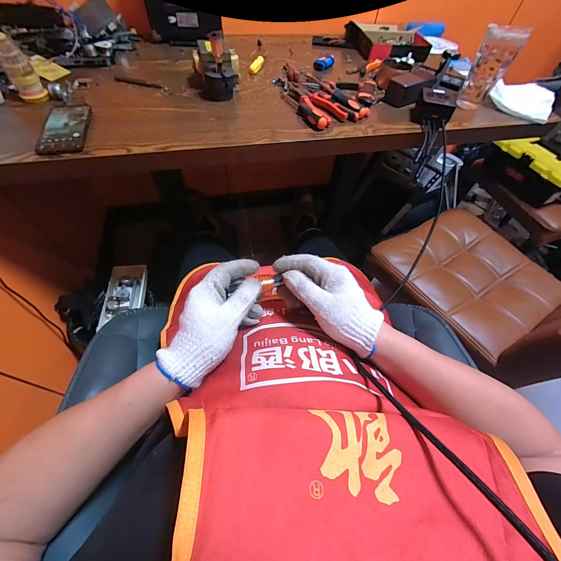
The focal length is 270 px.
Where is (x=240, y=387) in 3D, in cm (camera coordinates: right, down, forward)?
(-3.9, 10.6, 26.7)

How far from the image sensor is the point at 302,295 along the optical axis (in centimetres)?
32.8

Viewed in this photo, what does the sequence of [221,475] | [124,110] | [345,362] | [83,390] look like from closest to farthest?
[221,475] < [345,362] < [83,390] < [124,110]

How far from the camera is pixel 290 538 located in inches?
6.12

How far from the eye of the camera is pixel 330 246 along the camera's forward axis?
812mm

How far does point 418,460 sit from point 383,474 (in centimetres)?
3.0

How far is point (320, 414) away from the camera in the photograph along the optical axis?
208 millimetres

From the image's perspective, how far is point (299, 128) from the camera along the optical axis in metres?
0.569

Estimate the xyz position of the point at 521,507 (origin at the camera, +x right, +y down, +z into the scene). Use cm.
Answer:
(15.5, 14.6, 17.2)

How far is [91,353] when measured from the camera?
446mm

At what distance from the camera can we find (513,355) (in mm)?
583

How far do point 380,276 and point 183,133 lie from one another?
0.629 m

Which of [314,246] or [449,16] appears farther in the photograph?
[449,16]

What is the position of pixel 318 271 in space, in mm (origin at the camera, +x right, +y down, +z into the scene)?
(48, -11, 334)

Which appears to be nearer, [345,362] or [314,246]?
[345,362]

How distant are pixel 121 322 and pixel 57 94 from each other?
486 mm

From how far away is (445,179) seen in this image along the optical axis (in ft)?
4.181

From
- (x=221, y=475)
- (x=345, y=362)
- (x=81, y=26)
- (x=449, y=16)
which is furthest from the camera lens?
(x=449, y=16)

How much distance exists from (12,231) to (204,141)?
53.2 centimetres

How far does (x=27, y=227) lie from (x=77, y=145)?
0.372 metres

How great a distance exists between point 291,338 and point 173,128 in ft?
1.617

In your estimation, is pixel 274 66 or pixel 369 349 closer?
pixel 369 349

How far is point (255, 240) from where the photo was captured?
4.305 ft
